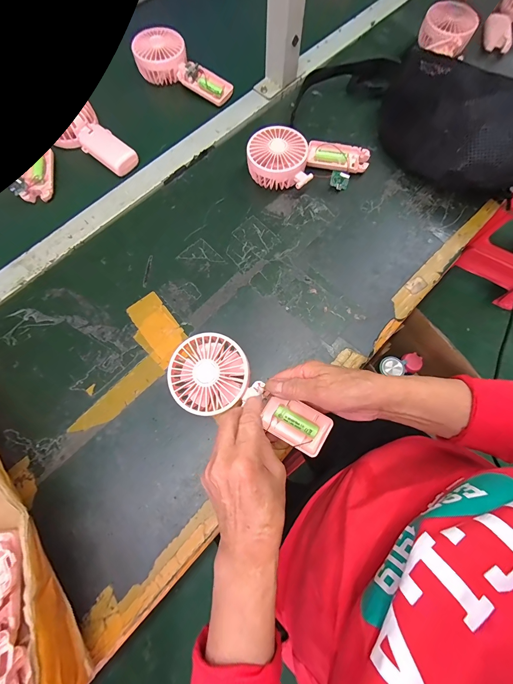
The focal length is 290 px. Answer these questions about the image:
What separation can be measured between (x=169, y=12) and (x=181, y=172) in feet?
1.50

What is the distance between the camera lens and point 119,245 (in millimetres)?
413

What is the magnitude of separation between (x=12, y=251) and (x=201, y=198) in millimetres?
284

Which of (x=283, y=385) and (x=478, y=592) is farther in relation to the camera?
(x=283, y=385)

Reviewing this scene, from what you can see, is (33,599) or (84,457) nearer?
(33,599)

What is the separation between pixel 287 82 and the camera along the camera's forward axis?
0.49 meters

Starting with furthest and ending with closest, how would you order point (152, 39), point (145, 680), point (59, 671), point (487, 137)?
point (145, 680) > point (152, 39) > point (487, 137) > point (59, 671)

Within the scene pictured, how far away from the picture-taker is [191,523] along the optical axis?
1.007 feet

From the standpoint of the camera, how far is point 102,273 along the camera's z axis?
402 mm

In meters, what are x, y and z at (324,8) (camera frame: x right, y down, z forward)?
(0.195, -0.962, 0.839)

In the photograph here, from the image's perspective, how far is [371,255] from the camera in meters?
0.41

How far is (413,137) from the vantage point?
428mm

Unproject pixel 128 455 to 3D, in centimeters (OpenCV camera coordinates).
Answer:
(-14.6, 12.8, 33.0)

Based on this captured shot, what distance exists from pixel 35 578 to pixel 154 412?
6.53 inches

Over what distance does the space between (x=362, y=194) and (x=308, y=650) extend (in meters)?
0.57

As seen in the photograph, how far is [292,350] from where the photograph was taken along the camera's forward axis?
1.208ft

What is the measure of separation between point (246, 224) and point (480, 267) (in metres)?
1.05

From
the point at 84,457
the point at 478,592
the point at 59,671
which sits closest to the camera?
the point at 478,592

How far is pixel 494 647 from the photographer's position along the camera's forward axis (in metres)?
0.16

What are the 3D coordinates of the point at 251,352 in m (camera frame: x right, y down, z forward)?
(-0.006, 0.013, 0.369)

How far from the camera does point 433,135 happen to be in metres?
0.41

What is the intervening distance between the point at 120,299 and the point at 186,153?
0.843 feet

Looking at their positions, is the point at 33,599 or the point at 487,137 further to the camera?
the point at 487,137
